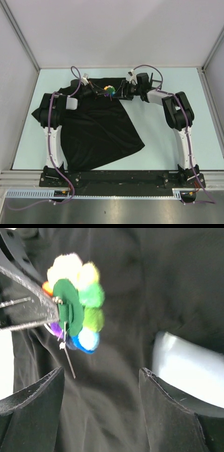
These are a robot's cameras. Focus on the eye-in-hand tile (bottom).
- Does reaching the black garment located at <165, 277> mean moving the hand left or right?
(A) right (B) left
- A
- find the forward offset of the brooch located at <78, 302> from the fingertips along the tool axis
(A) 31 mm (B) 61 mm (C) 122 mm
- A
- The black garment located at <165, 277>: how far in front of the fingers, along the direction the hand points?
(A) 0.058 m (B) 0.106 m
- A
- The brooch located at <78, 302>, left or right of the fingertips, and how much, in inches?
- left: 0.6 in
